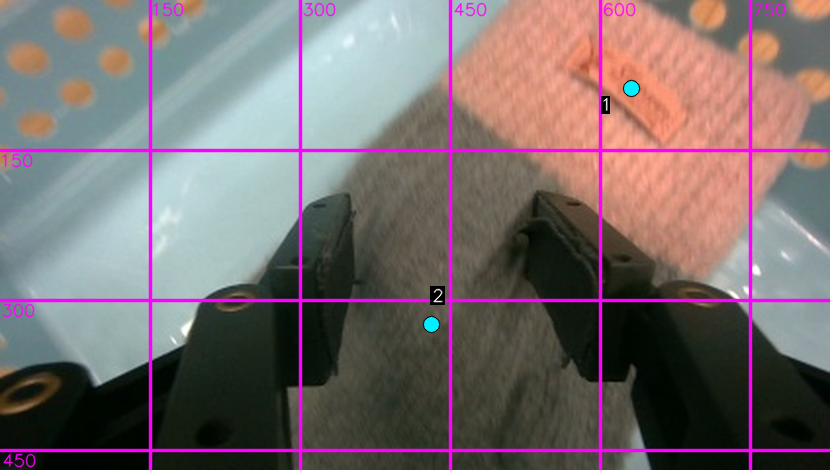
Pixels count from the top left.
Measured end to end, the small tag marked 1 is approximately 3.2 cm.
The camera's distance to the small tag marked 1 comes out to 10.4 cm.
